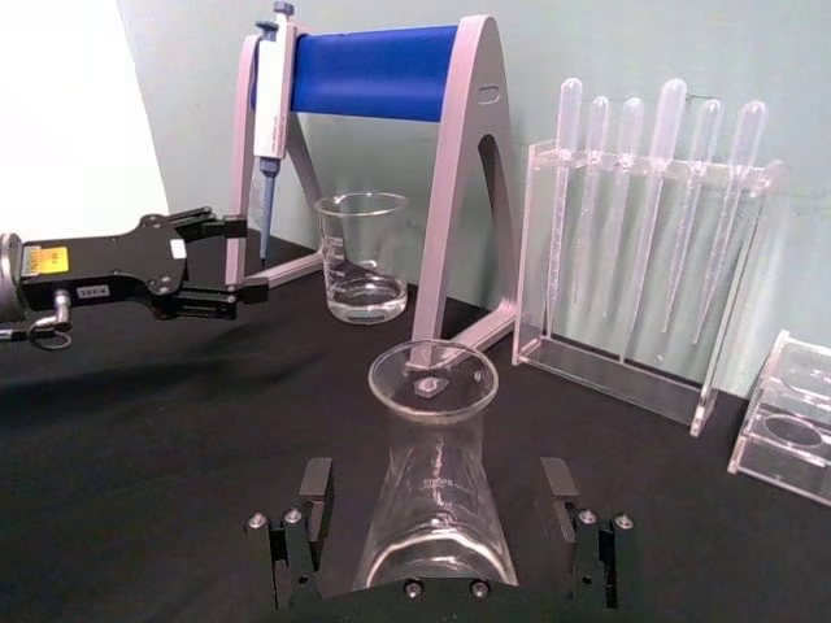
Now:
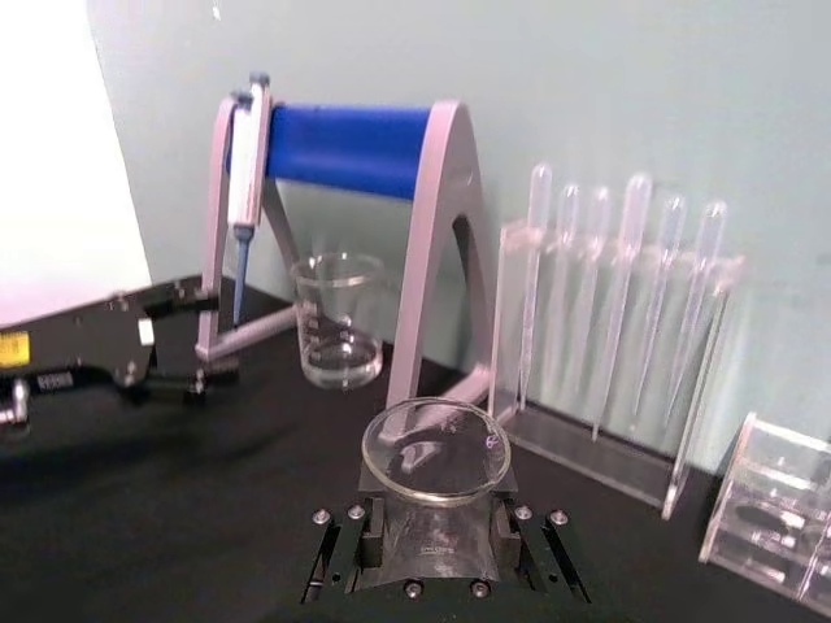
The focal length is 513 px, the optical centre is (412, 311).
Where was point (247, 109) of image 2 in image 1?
[272, 38]
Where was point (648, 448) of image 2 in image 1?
[675, 375]
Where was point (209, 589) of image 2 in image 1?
[245, 492]
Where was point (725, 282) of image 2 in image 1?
[761, 185]
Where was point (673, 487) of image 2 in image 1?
[701, 407]
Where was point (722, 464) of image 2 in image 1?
[752, 386]
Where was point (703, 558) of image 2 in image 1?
[732, 469]
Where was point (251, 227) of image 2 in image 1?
[277, 160]
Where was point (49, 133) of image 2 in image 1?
[74, 87]
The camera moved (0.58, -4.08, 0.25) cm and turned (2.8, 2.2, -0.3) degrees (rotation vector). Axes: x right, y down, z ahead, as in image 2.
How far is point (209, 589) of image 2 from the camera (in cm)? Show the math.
Match in image 1: (245, 492)
Lens distortion: small
Corrected for the turn = (245, 492) rotated by (-2.8, -2.2, 0.3) degrees = (218, 522)
Parallax in y = 522 - 589 = -67 px
Pixels from centre = 522 - 311 = 211 px
Depth = (focal length * move down - pixels from centre * move ahead) / parallax = (513 * (-4.08) - 211 * 0.25) / (-67) = (-2093.04 - 52.75) / (-67) = -2145.79 / (-67) = 32.0 cm
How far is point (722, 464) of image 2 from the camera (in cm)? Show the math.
Match in image 1: (752, 386)
Lens distortion: small
Corrected for the turn = (752, 386) rotated by (-2.8, -2.2, 0.3) degrees = (727, 411)
Parallax in y = 411 - 464 = -53 px
Pixels from centre = 411 - 311 = 100 px
Depth = (focal length * move down - pixels from centre * move ahead) / parallax = (513 * (-4.08) - 100 * 0.25) / (-53) = (-2093.04 - 25) / (-53) = -2118.04 / (-53) = 40.0 cm
